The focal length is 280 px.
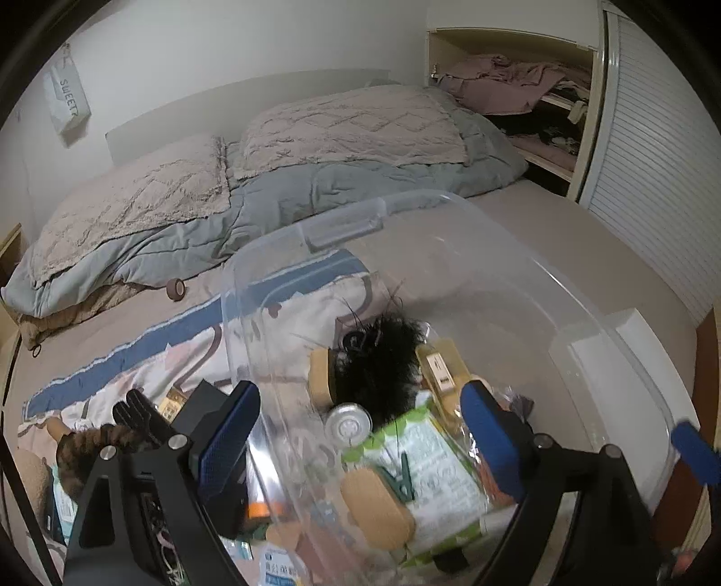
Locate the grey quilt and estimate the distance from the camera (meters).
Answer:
(271, 203), 0.581 meters

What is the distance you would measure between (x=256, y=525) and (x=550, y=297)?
375 mm

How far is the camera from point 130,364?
0.371 meters

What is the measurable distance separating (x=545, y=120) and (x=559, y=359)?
1023mm

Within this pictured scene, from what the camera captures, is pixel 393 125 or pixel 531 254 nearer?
pixel 531 254

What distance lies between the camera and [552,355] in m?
0.368

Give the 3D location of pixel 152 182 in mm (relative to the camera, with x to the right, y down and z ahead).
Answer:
(-496, -302, 476)

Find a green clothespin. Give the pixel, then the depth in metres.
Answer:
(401, 480), 0.221 metres

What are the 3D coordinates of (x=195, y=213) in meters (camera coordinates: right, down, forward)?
(-0.376, -0.218, 0.534)

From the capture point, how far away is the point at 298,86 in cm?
77.4

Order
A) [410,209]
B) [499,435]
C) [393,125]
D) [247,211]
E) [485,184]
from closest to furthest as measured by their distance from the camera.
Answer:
[499,435] < [410,209] < [247,211] < [393,125] < [485,184]

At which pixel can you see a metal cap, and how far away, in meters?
(348, 424), 0.292 meters

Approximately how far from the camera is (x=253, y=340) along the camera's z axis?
394mm

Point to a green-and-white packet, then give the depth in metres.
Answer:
[433, 460], 0.226 metres

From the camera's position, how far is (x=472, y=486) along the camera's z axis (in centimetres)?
20.2

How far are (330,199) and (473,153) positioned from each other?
489mm

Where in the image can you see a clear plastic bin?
[406, 235]

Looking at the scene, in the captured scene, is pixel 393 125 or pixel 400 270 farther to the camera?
pixel 393 125

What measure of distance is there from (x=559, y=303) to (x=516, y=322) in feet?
0.825

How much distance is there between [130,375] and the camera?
1.060 ft

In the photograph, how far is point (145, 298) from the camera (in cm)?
51.5

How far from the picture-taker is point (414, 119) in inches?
26.63

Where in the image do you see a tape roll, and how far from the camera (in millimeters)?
(176, 289), 491 millimeters
